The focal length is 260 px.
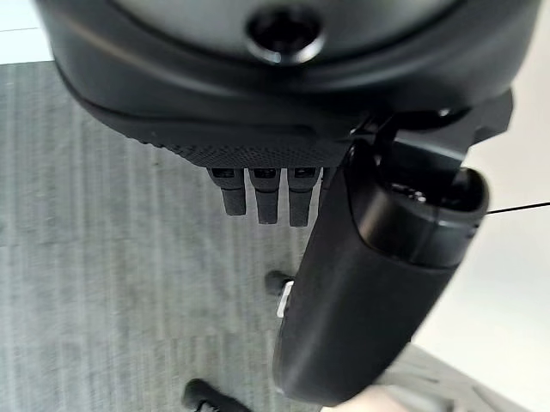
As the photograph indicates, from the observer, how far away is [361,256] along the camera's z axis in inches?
2.37

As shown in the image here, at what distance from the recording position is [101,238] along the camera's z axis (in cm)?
56.9

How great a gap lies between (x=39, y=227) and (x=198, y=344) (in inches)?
16.87

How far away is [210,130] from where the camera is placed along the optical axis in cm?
6.1

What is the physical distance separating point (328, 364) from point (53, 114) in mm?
762

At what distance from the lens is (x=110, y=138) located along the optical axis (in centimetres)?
57.4

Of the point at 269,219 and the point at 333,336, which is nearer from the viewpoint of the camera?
the point at 333,336

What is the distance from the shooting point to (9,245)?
1.819ft

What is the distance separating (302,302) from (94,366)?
2.338 ft

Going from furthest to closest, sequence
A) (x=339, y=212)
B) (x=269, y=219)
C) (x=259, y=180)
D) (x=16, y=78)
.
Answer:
(x=16, y=78) > (x=269, y=219) > (x=259, y=180) > (x=339, y=212)

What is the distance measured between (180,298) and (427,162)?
62.0 centimetres

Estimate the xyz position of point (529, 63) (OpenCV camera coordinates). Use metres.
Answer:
(0.292, -0.184, 0.310)

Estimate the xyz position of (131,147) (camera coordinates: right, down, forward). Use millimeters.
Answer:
(-344, -151, 577)

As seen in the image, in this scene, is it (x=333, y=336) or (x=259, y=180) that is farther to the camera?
(x=259, y=180)

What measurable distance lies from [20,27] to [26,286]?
51.8cm

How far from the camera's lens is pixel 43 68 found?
56.8 cm

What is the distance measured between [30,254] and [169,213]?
0.306 m

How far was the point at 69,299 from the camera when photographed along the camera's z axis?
1.848 ft

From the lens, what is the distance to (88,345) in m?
0.565

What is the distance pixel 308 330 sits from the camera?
0.078 metres

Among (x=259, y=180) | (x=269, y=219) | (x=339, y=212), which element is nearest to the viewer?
(x=339, y=212)

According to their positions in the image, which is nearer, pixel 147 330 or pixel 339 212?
pixel 339 212

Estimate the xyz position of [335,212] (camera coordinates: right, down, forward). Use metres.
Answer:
(0.012, -0.001, 0.065)
